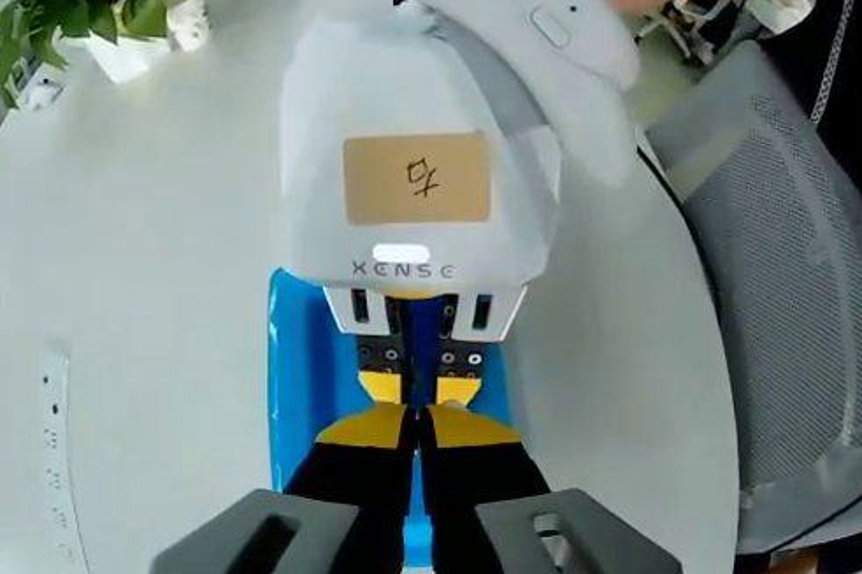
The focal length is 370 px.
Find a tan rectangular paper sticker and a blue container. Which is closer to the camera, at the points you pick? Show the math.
Tan rectangular paper sticker: pixel (404, 176), depth ≈ 6.1 cm
Blue container: pixel (315, 390), depth ≈ 21.2 cm
Compare the depths: 6.1 < 21.2
Closer: tan rectangular paper sticker
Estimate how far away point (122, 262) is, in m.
0.256
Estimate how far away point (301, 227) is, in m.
0.067
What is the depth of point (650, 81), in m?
1.477
